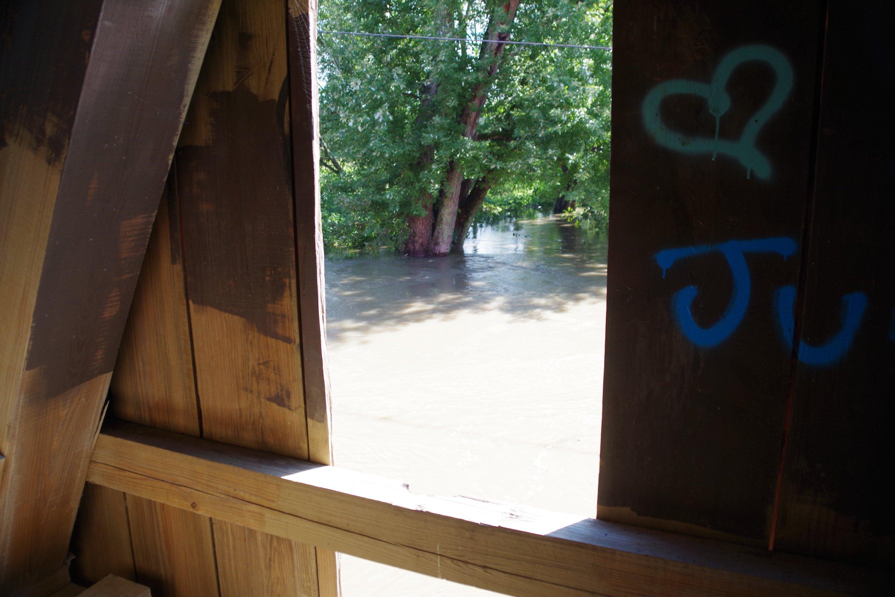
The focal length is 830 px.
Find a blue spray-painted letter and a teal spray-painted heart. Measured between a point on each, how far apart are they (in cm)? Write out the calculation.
Blue spray-painted letter: at (739, 285), depth ≈ 139.3 cm
Teal spray-painted heart: at (721, 107), depth ≈ 135.5 cm
Difference across the image ≈ 29.4 cm
Depth difference = 139.3 − 135.5 = 3.8 cm
Total distance = √(difference across the image² + depth difference²) = √(29.4² + 3.8²) = 29.6 cm
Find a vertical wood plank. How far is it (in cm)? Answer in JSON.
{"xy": [158, 335], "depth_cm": 192.6}
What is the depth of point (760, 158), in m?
1.34
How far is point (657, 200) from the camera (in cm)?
141.5
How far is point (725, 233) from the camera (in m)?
1.39
